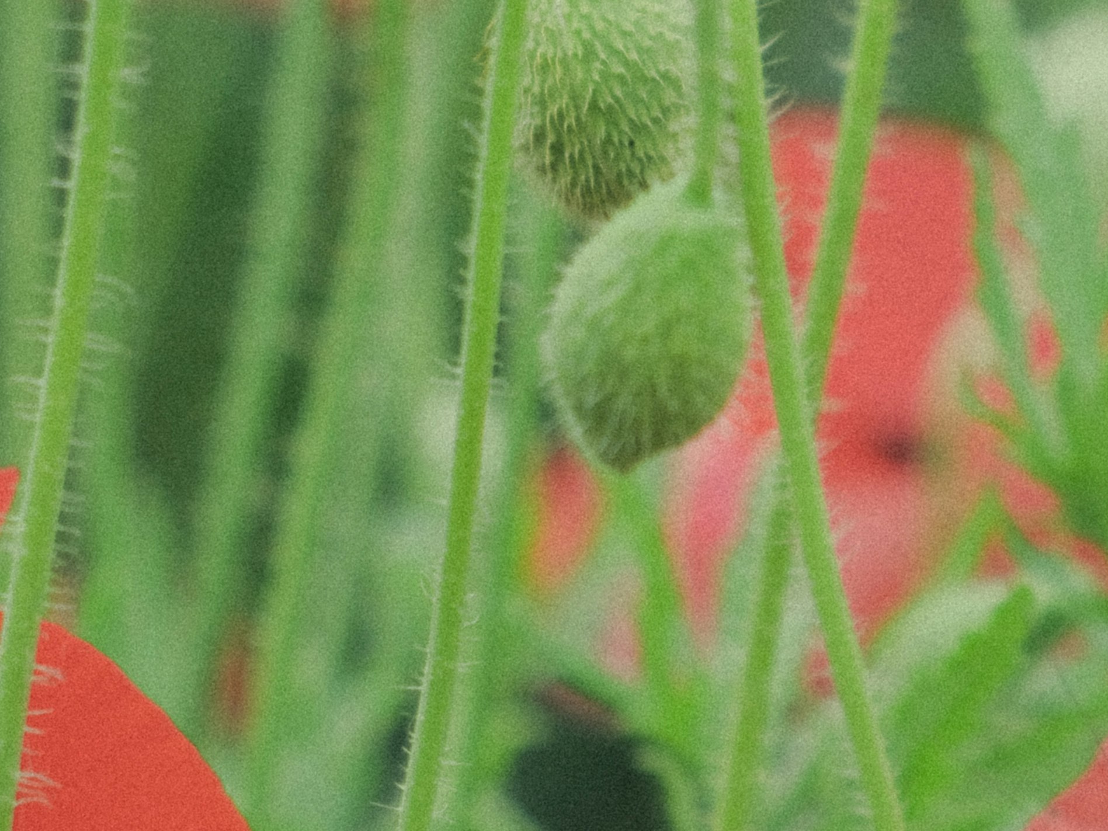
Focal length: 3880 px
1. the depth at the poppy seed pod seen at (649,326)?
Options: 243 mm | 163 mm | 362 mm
243 mm
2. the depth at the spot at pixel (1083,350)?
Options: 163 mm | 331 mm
331 mm
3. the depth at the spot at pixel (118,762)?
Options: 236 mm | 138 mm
236 mm
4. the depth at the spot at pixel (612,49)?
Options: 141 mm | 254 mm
254 mm
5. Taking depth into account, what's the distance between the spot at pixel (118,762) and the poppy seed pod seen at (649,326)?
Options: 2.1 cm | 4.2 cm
4.2 cm
